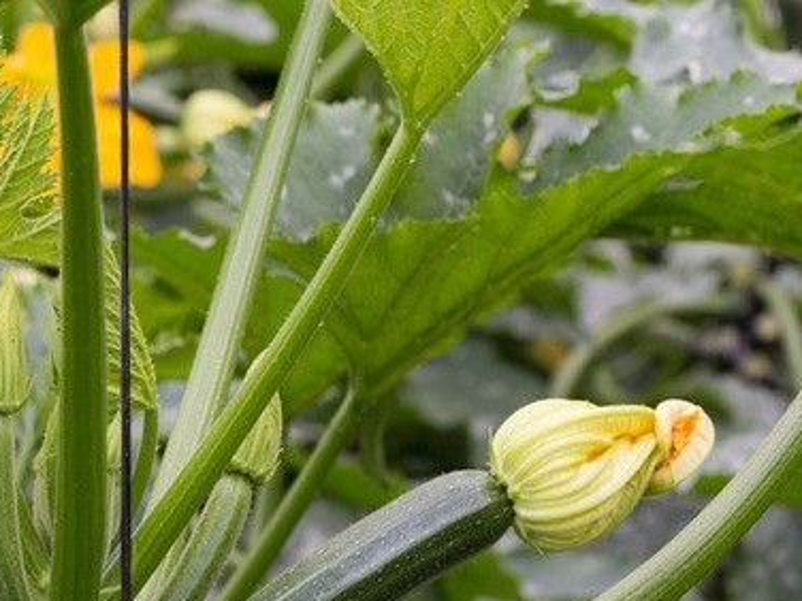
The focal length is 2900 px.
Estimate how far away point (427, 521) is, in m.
0.933
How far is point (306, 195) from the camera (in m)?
1.229
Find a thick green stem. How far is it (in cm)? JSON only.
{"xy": [75, 393], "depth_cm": 84.7}
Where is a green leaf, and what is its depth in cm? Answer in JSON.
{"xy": [508, 237], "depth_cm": 110.8}
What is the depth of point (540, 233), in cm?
110.7
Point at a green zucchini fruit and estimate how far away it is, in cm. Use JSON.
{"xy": [323, 599], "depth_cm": 93.0}
